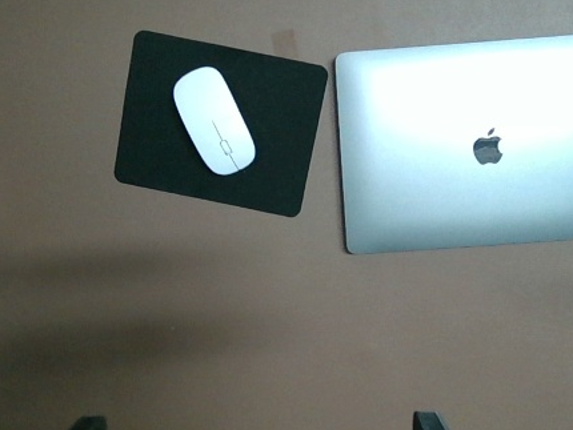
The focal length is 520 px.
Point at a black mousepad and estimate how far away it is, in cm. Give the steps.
Pixel: (279, 92)
Opposite edges: (125, 105), (313, 142)
Size in pixels = √((313 - 125)² + (142 - 105)²) = 192 px
True size ≈ 20.3 cm
Depth = focal length · true size / size in pixels = 520 · 20.3 / 192 = 55.0 cm
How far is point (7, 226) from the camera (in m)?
0.57
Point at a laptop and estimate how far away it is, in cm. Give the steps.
Pixel: (497, 141)
Opposite edges: (482, 42), (497, 244)
Size in pixels = √((497 - 482)² + (244 - 42)²) = 203 px
True size ≈ 21.0 cm
Depth = focal length · true size / size in pixels = 520 · 21.0 / 203 = 53.8 cm
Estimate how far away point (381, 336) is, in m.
0.58
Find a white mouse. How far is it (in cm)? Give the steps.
Pixel: (209, 115)
Opposite edges: (190, 71), (236, 171)
Size in pixels = √((236 - 190)² + (171 - 71)²) = 110 px
True size ≈ 11.0 cm
Depth = focal length · true size / size in pixels = 520 · 11.0 / 110 = 52.0 cm
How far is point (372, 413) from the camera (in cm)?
59.3
